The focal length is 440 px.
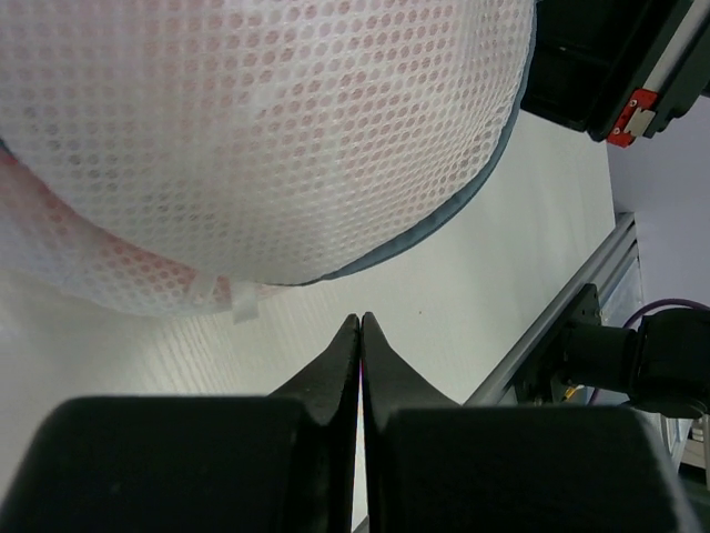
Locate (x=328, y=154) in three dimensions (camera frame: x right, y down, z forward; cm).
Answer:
(-0.9, -3.0, 11.6)

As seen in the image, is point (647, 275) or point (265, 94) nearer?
point (265, 94)

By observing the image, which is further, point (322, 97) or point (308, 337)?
point (308, 337)

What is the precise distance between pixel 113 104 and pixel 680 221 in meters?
0.713

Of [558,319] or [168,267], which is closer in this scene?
[168,267]

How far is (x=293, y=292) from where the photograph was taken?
0.222 metres

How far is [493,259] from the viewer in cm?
36.3

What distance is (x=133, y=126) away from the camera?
9.5 cm

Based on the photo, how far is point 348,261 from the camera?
152 millimetres

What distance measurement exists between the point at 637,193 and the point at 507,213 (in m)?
0.364

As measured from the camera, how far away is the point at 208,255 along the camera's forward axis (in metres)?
0.128

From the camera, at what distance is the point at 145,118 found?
3.72 inches

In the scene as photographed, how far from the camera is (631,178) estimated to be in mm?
611

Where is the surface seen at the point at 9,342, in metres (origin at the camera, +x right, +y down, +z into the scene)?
(-0.116, 0.024, 0.142)

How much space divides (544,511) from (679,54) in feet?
0.538

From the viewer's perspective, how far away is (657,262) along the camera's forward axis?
0.646 meters

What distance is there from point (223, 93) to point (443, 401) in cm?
7.9

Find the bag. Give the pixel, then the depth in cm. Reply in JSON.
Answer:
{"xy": [256, 143], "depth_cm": 10.6}
